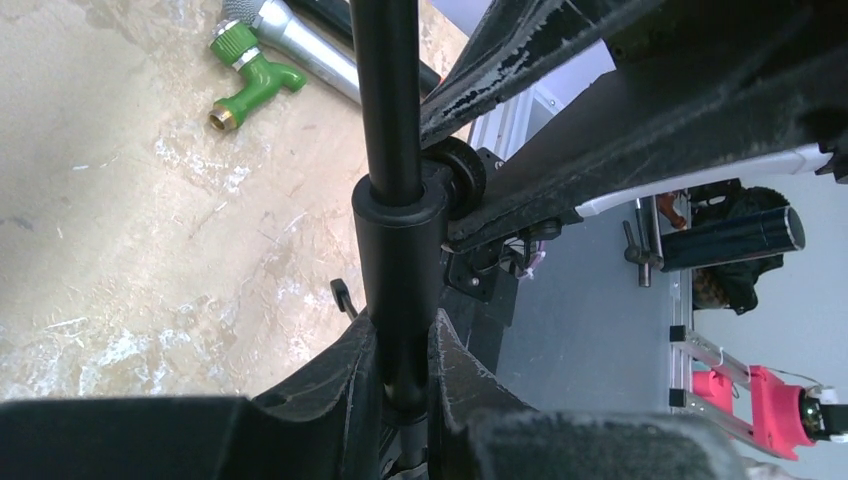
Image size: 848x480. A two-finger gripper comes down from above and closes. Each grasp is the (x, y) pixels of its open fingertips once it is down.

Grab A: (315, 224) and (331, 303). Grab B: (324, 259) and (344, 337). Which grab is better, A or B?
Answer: B

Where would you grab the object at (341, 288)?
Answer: [[313, 309], [358, 287]]

